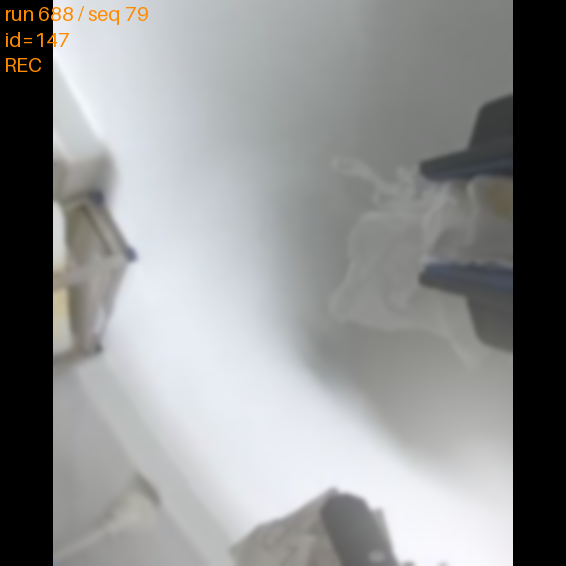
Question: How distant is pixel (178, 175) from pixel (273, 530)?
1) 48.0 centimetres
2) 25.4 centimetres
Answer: 2

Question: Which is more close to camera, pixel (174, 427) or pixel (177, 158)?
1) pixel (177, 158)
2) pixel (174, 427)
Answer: 1

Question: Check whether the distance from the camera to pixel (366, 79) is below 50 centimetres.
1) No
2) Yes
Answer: 2

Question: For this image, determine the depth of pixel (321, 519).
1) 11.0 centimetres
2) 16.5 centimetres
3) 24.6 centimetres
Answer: 2

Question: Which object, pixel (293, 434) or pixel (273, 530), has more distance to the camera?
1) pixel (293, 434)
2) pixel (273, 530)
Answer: 1

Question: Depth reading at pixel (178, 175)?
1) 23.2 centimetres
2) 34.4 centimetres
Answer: 2

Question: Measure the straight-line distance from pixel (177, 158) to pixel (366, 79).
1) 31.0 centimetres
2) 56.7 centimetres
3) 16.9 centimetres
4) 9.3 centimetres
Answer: 3

